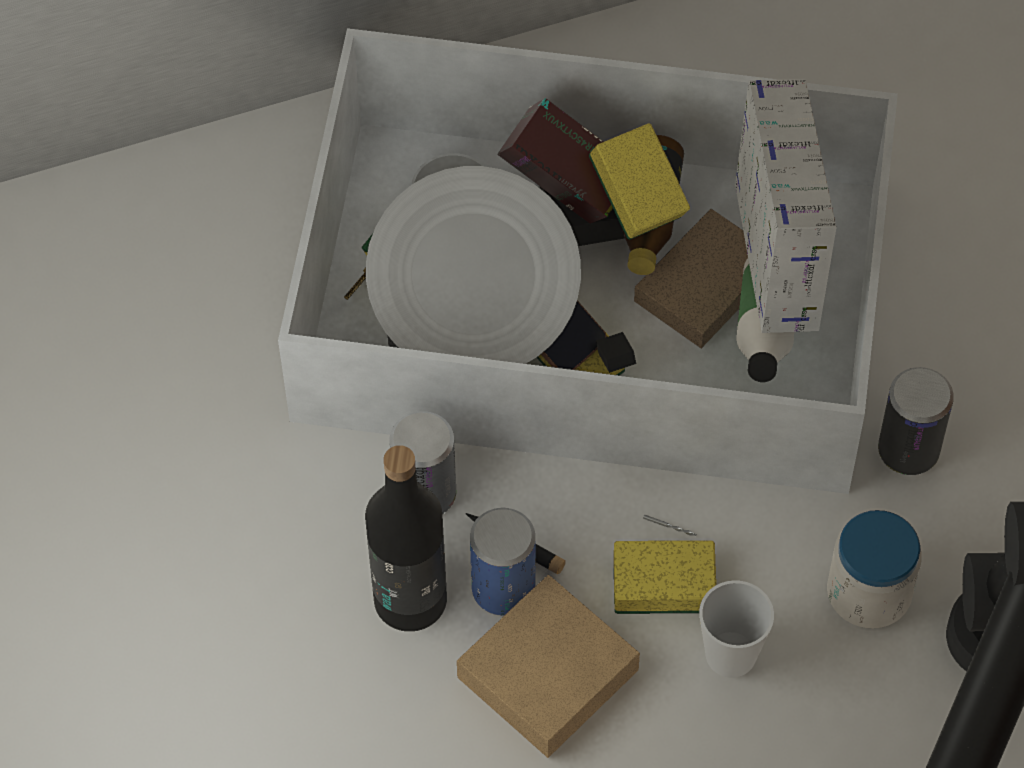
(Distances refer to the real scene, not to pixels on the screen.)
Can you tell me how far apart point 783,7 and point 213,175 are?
69.3 cm

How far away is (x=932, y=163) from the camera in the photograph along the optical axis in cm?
329.9

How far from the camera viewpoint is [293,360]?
9.908 feet

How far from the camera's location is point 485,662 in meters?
2.945

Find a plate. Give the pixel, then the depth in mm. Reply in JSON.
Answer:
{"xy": [473, 266], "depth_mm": 3100}

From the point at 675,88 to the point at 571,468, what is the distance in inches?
17.01

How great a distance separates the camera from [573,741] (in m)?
2.949

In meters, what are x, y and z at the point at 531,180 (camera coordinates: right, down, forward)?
(0.022, -0.229, 3.287)

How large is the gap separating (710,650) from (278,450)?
0.521 metres

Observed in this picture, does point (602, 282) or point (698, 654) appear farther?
point (602, 282)

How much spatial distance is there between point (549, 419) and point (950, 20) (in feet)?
2.448

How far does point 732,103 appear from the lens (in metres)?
3.185

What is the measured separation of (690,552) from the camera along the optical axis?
118.68 inches

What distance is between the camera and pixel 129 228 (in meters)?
3.261

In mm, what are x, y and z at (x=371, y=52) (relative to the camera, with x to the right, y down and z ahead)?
(-154, -363, 3203)

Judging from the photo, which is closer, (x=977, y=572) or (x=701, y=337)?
(x=977, y=572)

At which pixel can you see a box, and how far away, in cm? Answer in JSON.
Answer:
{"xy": [558, 159], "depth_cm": 313.1}

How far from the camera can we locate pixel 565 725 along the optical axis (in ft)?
9.555
